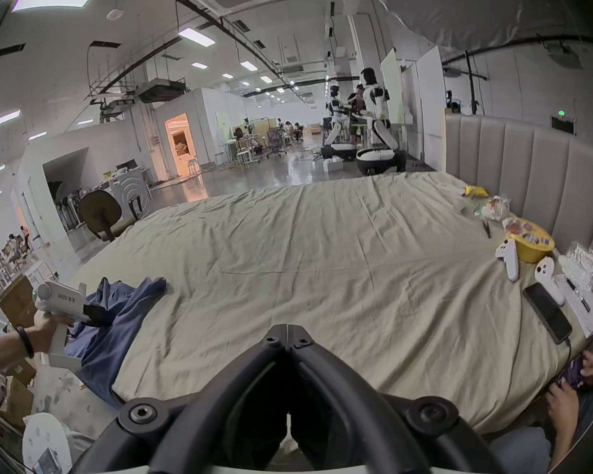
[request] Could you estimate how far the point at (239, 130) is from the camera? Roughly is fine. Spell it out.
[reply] five hundred ninety-nine centimetres
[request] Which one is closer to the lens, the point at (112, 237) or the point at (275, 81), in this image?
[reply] the point at (112, 237)
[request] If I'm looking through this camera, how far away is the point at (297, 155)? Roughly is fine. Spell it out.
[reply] five hundred sixty centimetres
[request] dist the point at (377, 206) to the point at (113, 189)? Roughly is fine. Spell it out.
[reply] two hundred eighty-one centimetres
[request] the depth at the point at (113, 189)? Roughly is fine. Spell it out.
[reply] one hundred eighty-seven centimetres
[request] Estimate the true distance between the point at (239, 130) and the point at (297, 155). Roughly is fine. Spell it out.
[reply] two hundred twenty centimetres
